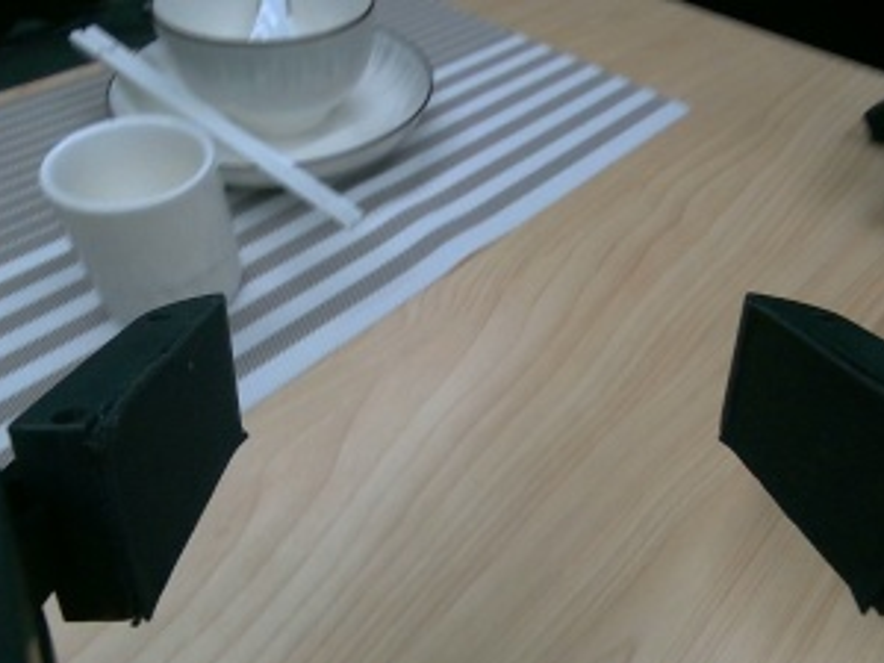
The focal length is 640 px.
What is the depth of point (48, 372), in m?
0.261
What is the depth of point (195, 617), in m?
0.201
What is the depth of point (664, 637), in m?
0.203
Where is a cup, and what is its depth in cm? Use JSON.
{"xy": [131, 184], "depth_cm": 27.6}
